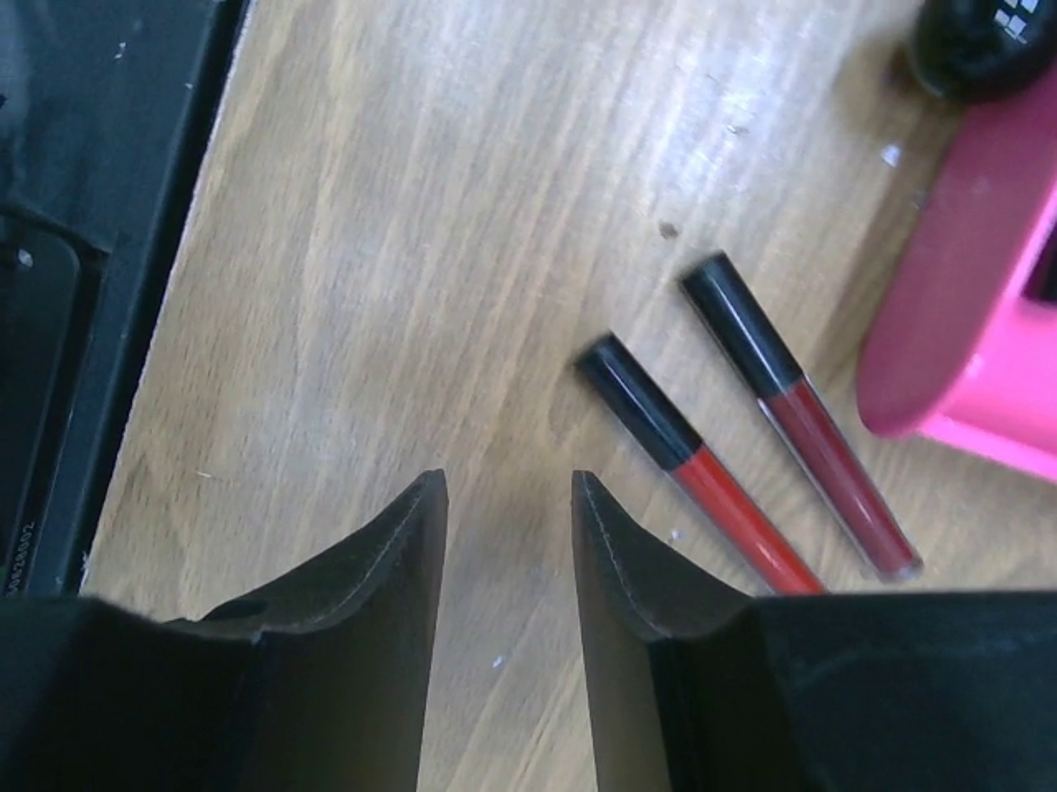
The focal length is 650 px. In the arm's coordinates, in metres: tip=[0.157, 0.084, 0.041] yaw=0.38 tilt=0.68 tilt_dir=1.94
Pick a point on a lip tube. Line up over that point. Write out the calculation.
Lip tube: at (729, 309)
Spot straight below the gripper: (510, 448)
Gap right in the picture ≈ 0.055 m
Gap up in the picture ≈ 0.038 m
Picture right, in the arm's axes = (cos(yaw), sin(yaw)) = (cos(0.38), sin(0.38)) = (0.929, 0.371)
Picture up, in the arm's axes = (-sin(yaw), cos(yaw)) = (-0.371, 0.929)
Move = gap right · picture right + gap up · picture up = 0.055 · (0.929, 0.371) + 0.038 · (-0.371, 0.929) = (0.037, 0.056) m
Goal = tip + move = (0.157, 0.084) + (0.037, 0.056) = (0.194, 0.140) m
Distance to move = √(0.037² + 0.056²) = 0.067 m
Lined up to begin with (within 0.02 m)? 0.067 ≥ 0.02, so no
